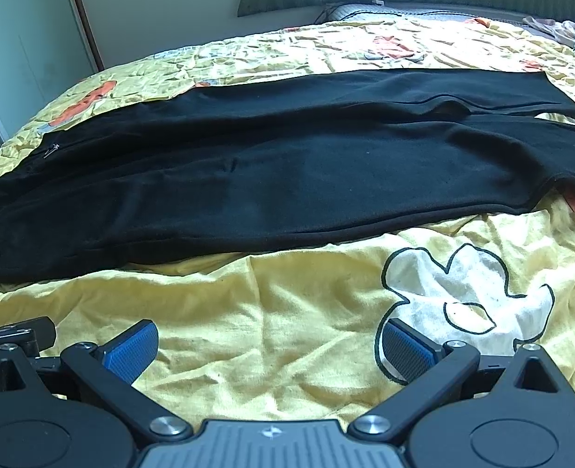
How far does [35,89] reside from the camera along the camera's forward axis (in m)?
0.91

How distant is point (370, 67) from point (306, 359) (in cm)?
33.0

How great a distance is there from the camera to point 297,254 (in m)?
0.20

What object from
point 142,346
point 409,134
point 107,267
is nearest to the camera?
point 142,346

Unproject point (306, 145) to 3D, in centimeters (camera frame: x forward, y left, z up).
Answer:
(27.9, -1.6, 7.4)

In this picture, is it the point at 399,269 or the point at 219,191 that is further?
the point at 219,191

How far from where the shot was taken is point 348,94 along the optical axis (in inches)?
12.76

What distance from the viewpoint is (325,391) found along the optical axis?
0.523ft

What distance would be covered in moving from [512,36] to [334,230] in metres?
0.64

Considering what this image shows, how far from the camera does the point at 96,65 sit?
4.293 ft

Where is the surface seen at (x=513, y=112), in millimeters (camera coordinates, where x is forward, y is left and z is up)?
(291, -241, 132)

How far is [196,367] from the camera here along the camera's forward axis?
0.17 metres

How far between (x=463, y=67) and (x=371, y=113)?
6.79 inches

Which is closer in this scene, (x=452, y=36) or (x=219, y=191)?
(x=219, y=191)

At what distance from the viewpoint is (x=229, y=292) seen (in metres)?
0.20

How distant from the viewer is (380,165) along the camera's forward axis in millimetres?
253

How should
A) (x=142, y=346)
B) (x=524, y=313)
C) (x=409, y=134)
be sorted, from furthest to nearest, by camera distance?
(x=409, y=134)
(x=524, y=313)
(x=142, y=346)

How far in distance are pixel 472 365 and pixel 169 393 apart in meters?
0.15

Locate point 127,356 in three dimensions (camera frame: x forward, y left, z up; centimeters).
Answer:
(9.7, 5.2, -3.9)

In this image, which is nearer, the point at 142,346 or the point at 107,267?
the point at 142,346

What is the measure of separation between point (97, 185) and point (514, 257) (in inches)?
13.14

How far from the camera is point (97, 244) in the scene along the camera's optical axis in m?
0.22

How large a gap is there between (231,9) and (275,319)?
1.57m
